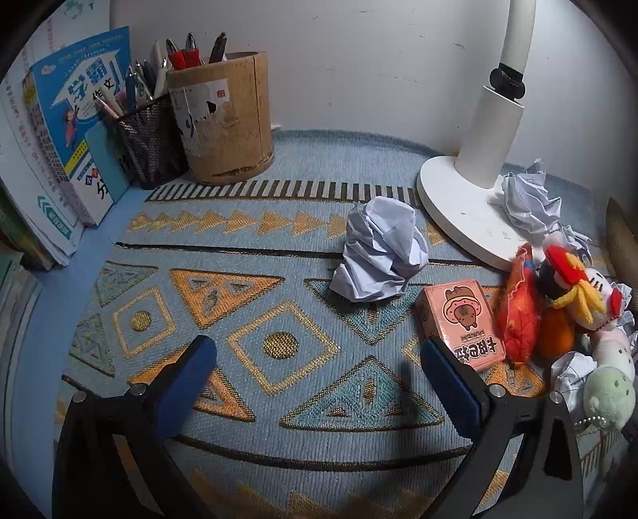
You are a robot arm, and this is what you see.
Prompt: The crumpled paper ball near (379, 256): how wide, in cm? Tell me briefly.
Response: Just about 4.9 cm.

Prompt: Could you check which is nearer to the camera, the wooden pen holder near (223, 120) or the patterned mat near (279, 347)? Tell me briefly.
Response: The patterned mat is closer.

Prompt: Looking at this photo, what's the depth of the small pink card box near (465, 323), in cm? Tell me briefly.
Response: Estimated at 11.4 cm.

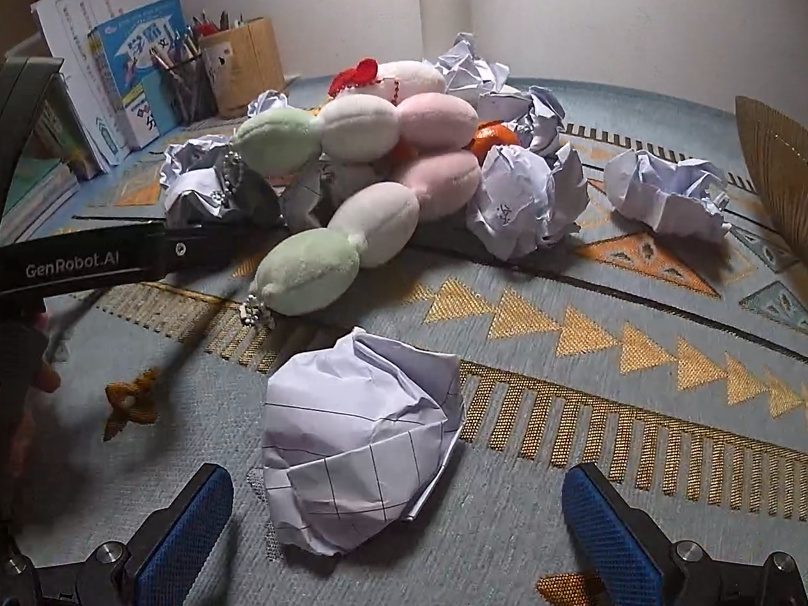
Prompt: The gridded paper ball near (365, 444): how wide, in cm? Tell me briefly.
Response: Just about 5.5 cm.

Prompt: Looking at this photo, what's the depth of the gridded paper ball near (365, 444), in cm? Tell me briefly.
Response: Estimated at 9.4 cm.

